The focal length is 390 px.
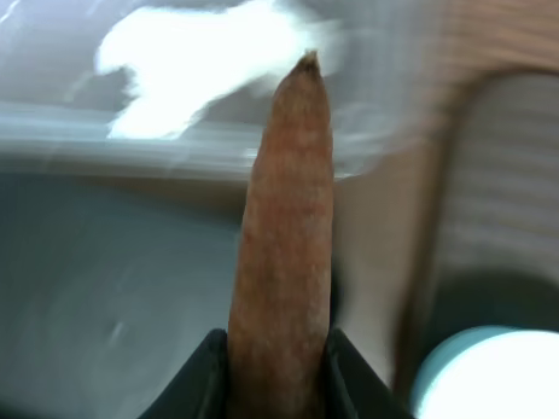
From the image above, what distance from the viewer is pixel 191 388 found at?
0.064m

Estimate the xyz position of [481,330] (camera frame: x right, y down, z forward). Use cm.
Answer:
(11.9, 7.1, 23.3)

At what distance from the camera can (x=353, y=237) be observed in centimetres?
25.0

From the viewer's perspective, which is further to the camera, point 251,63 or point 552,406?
point 251,63

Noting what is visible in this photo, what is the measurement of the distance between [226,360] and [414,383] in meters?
0.206

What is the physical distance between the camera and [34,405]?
25.5 centimetres

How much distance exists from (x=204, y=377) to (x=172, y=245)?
19.4cm

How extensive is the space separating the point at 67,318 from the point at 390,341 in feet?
0.694

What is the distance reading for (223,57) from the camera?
0.830 ft

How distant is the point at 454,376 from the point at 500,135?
0.480 ft

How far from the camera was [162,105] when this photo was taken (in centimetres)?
25.4

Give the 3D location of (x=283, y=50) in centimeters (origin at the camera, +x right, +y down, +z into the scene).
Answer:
(0.2, -10.2, 25.2)

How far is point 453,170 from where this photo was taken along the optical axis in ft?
0.811

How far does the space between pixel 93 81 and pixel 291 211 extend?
0.227 meters

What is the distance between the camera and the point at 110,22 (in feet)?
0.838

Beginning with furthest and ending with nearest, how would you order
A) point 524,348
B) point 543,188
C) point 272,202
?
point 543,188 > point 524,348 > point 272,202

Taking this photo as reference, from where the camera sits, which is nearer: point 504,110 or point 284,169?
point 284,169

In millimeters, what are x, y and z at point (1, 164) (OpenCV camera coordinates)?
(-186, -30, 256)

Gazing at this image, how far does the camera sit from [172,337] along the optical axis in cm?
25.3

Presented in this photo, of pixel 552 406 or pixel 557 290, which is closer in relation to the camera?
pixel 552 406

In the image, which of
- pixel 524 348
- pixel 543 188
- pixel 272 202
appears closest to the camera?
pixel 272 202

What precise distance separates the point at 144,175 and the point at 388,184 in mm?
157

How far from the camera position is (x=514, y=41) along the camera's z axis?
0.816 ft
